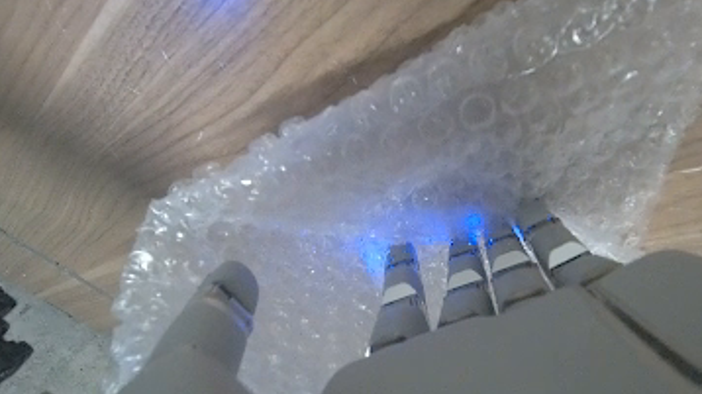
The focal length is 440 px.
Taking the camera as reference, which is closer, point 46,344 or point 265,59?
point 265,59

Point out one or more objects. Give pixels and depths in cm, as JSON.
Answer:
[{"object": "wrap", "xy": [475, 124], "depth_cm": 12.7}]

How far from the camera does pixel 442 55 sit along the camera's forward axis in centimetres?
12.6

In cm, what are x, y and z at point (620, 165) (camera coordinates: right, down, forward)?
(7.9, -0.8, 11.9)

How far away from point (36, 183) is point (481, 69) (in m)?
0.32

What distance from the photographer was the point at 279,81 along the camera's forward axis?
171mm

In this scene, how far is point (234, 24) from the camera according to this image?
16.3cm

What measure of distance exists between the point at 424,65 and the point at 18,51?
199 mm

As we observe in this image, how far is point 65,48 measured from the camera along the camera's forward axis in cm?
21.0

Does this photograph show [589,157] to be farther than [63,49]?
No

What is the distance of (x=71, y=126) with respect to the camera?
25.4 cm

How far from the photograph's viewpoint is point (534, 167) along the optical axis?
12.4 centimetres

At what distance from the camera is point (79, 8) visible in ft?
0.62

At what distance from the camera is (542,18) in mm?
109

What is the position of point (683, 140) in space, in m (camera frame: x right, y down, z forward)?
(0.097, -0.015, 0.116)

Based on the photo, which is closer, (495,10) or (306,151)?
(495,10)

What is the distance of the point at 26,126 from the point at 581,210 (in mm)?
292

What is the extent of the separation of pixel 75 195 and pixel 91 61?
134mm
